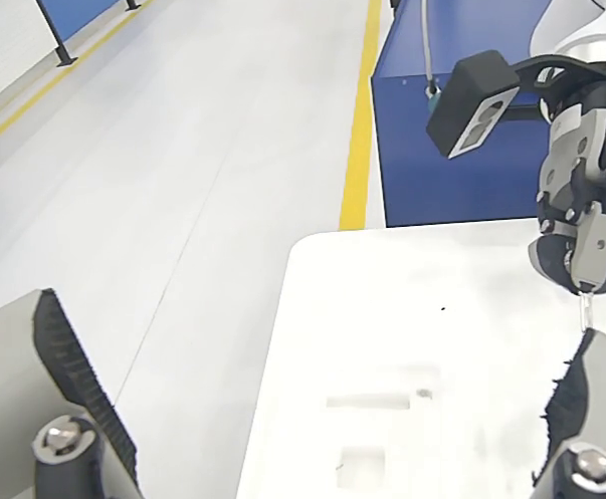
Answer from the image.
From where the picture was taken, the spot at [420, 234] is about 79.2 cm away.
The range from the camera to the spot at [9, 355] is 9.1 cm.
The depth of the spot at [8, 462] is 8.3 cm.
Between the spot at [99, 149] and the spot at [463, 334], the more distant from the lens is the spot at [99, 149].
Looking through the camera, the spot at [3, 213] is about 242.6 cm away.
